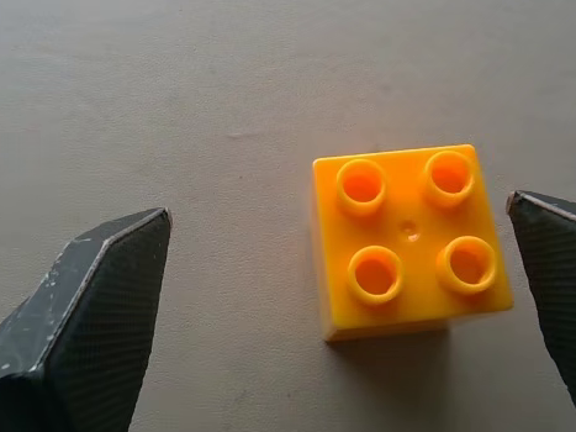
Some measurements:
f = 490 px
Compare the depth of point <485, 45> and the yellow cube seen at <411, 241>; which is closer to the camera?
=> The yellow cube seen at <411, 241>
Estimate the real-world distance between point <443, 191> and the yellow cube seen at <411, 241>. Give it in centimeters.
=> 1.1 cm
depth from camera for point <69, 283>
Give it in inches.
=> 2.7 in
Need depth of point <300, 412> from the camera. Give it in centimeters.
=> 11.1 cm
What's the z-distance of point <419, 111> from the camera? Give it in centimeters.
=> 13.7 cm
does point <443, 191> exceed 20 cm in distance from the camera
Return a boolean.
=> False
